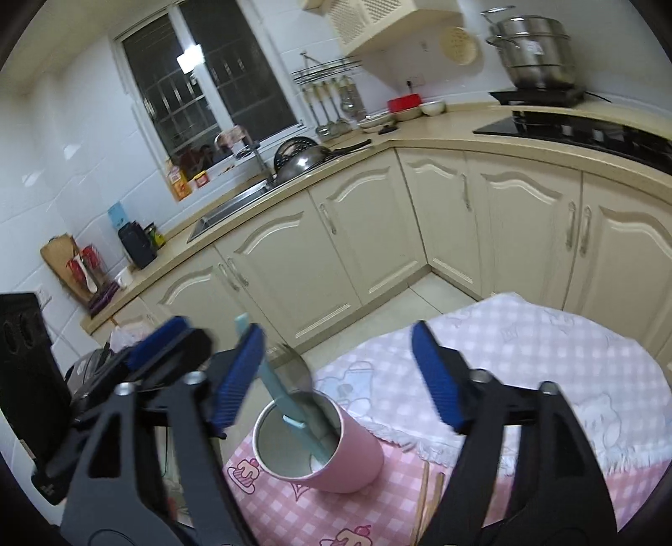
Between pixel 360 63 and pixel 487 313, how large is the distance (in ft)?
5.582

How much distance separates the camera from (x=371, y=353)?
32.3 cm

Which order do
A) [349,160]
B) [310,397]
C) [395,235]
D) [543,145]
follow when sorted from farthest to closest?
1. [395,235]
2. [349,160]
3. [543,145]
4. [310,397]

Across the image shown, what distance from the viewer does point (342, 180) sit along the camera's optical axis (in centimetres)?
102.9

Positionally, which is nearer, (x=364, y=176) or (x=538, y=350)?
(x=538, y=350)

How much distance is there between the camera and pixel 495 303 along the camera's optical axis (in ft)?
0.966

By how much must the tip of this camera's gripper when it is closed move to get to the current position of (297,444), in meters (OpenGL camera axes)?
(-0.040, -0.142, -0.071)

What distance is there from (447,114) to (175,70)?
161.9 cm

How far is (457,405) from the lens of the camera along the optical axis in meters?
0.065

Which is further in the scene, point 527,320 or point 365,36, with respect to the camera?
point 365,36

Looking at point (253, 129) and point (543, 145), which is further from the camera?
point (253, 129)

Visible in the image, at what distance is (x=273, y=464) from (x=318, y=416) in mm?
58

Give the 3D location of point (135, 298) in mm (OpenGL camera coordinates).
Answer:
(-871, -172, -849)

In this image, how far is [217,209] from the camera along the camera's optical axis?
129.0cm

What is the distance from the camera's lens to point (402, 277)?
135.0cm

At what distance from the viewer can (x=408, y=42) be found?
3.647ft

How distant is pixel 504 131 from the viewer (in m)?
0.601

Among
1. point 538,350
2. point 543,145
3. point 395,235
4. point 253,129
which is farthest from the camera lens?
point 253,129

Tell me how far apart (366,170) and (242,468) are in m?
1.064

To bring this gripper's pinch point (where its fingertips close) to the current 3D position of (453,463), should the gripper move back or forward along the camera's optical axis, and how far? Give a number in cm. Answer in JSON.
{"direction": "forward", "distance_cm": 3.7}

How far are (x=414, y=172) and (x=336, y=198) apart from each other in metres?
0.351

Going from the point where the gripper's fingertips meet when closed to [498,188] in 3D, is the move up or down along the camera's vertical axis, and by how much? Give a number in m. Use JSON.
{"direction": "up", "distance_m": 0.249}

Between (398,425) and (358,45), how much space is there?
163.9 centimetres

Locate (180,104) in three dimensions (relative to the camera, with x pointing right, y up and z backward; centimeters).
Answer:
(-95.2, 92.9, -114.0)

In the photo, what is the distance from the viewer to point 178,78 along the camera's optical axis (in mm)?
1060

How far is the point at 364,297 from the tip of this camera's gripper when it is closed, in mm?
1193

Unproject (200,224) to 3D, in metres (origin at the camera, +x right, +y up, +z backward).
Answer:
(-0.704, 0.172, -1.186)
